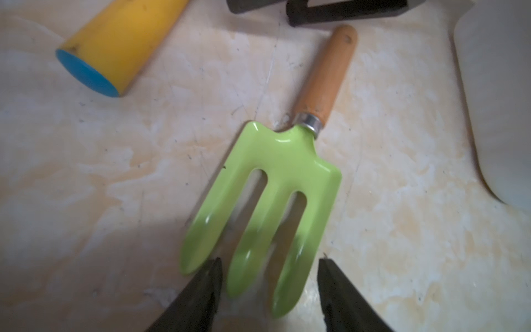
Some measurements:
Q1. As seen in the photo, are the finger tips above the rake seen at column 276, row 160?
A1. No.

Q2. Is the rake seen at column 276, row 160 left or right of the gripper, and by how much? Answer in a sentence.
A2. Measured left/right from the fingertips, the rake seen at column 276, row 160 sits 0.5cm right.

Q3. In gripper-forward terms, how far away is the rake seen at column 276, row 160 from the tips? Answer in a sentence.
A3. Along the gripper's pointing direction, the rake seen at column 276, row 160 lies ahead of the fingertips by 4.6cm.

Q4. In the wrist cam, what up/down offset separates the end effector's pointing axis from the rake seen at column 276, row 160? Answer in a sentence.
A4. To line the gripper up with the rake seen at column 276, row 160 in its own frame, it must move 3.6cm up.

